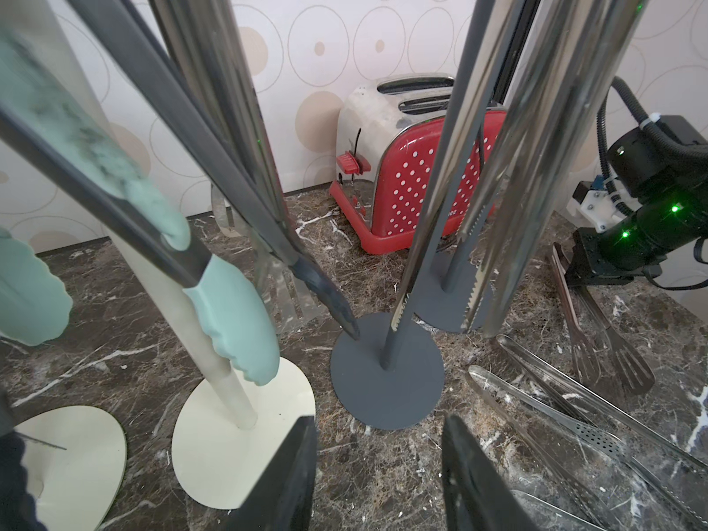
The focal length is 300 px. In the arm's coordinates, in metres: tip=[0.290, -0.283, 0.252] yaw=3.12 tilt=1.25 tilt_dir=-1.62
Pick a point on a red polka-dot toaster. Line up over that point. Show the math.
Red polka-dot toaster: pixel (394, 111)
Going straight down, the gripper lands at: (350, 525)
Gap right in the picture: about 0.026 m
Gap up in the picture: about 0.374 m
Picture right, in the arm's axes = (cos(yaw), sin(yaw)) = (cos(3.12), sin(3.12)) = (-1.000, 0.022)
Picture up, in the arm's axes = (-sin(yaw), cos(yaw)) = (-0.022, -1.000)
Move = gap right * picture right + gap up * picture up = 0.026 * (-1.000, 0.022) + 0.374 * (-0.022, -1.000) = (-0.034, -0.373) m
Target = tip + move = (0.290, -0.283) + (-0.034, -0.373) = (0.256, -0.656) m
Length of the move = sqrt((-0.034)^2 + (-0.373)^2) = 0.375 m
Lined up to begin with (within 0.02 m)? 0.375 >= 0.02, so no
